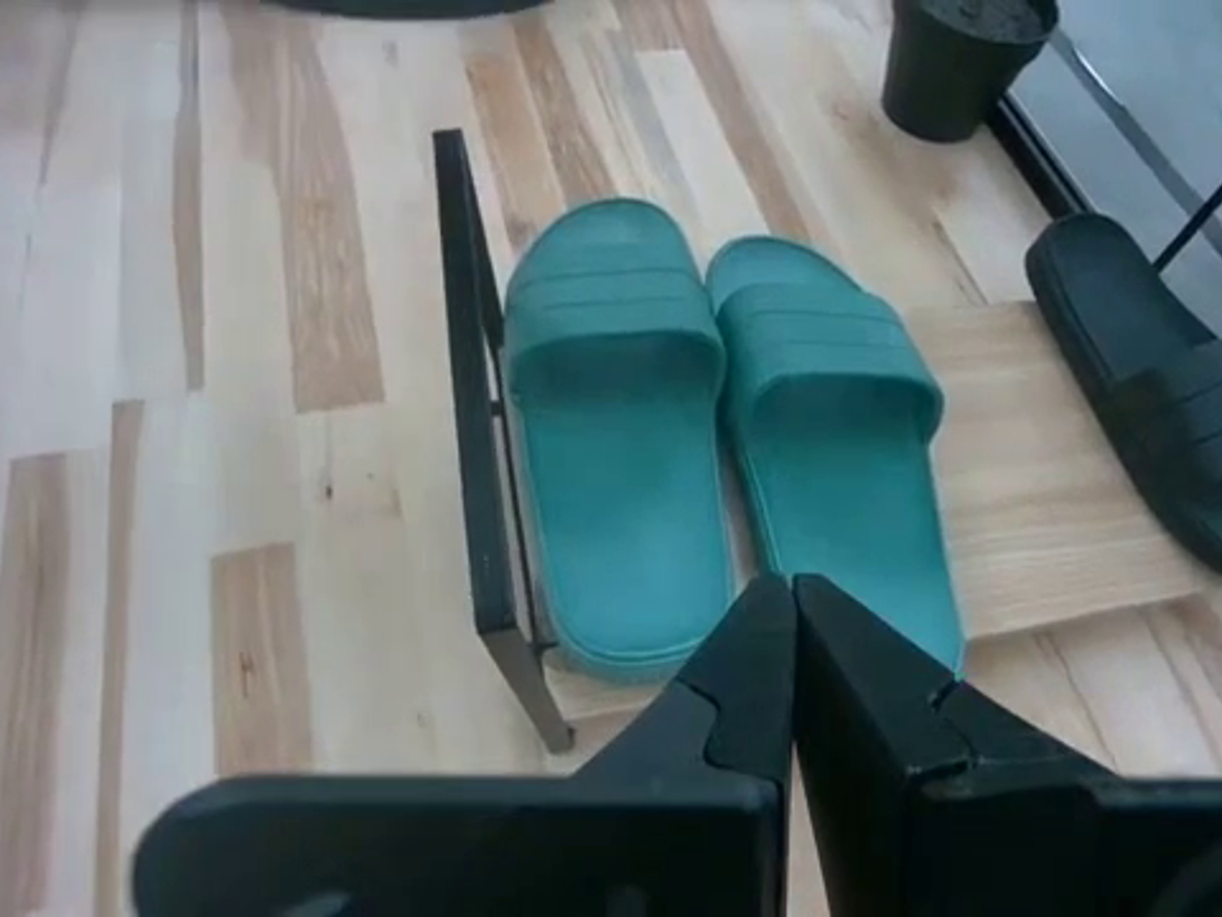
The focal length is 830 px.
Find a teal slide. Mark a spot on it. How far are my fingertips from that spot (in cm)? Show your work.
Where the fingertips would meet: pixel (789, 605), depth ≈ 10.9 cm
Teal slide: pixel (614, 352), depth ≈ 37.1 cm
Forward = object depth - fingertip depth = 37.1 - 10.9 = 26.2 cm
Right of the fingertips ≈ -5.3 cm
Down from the fingertips ≈ -6.9 cm
Straight-line distance = √(forward² + right² + down²) = √(26.2² + (-5.3)² + (-6.9)²) = 27.6 cm
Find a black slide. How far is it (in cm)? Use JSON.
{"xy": [1192, 390], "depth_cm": 41.5}
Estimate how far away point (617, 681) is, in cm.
34.2
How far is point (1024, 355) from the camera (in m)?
0.49
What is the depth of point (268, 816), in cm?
3.5
